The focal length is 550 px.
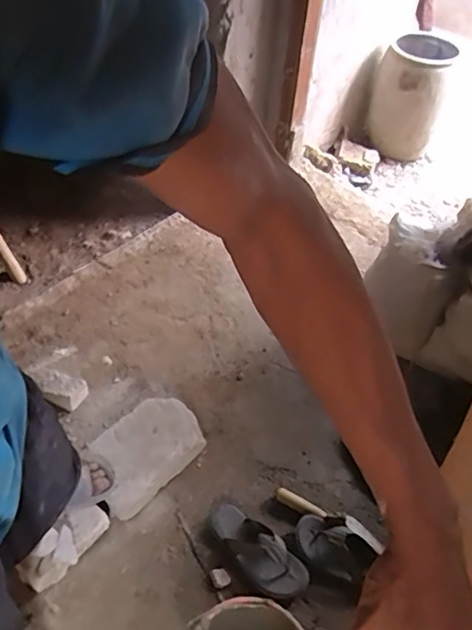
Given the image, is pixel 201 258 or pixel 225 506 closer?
pixel 225 506

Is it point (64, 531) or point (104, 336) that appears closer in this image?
point (64, 531)

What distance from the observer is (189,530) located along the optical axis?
137.0 cm

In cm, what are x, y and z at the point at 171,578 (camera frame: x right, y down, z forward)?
(-15.0, 61.0, 128.3)

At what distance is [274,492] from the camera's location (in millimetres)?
1449

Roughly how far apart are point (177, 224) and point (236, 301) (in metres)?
0.620

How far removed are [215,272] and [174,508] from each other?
1.100 meters

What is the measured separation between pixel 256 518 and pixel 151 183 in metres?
1.235

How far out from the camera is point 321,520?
135.6 cm

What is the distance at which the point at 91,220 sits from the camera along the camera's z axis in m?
2.388

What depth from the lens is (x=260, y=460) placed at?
1.542 metres

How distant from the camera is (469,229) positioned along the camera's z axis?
70.29 inches

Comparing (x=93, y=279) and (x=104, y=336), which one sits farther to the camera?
(x=93, y=279)

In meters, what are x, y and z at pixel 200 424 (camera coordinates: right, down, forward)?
(-0.101, 0.313, 1.579)

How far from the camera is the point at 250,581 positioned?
1.275m

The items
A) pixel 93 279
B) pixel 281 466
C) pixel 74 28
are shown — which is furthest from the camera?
pixel 93 279

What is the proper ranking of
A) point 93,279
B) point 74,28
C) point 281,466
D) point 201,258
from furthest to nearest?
point 201,258 > point 93,279 > point 281,466 > point 74,28

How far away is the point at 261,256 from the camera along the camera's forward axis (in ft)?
1.152

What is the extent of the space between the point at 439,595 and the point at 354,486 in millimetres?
1169

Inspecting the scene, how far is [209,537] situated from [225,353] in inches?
24.62

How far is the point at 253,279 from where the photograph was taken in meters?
0.367

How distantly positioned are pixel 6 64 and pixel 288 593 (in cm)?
131.3

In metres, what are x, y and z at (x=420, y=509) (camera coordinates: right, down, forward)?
(0.121, 0.128, 0.364)
